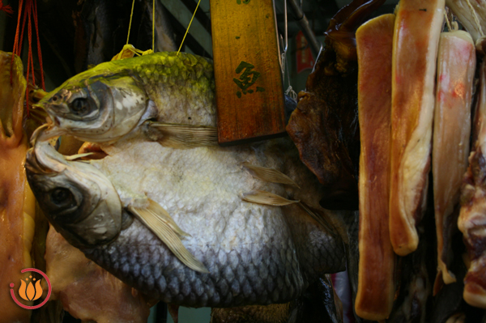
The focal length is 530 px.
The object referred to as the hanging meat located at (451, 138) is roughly 262 millimeters long.
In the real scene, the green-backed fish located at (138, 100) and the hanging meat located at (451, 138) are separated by 364 millimeters, point to point.
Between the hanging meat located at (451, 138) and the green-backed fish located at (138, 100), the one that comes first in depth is the hanging meat.
